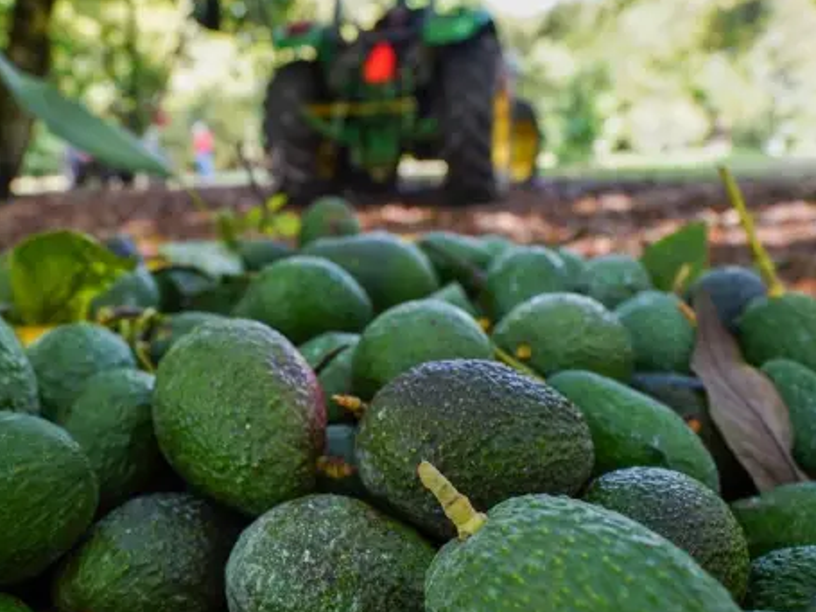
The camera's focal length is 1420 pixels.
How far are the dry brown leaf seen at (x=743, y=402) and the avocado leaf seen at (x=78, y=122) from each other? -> 34.0 cm
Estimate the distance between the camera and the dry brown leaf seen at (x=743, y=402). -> 62.0 cm
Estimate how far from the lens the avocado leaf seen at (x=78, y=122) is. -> 70.0 cm
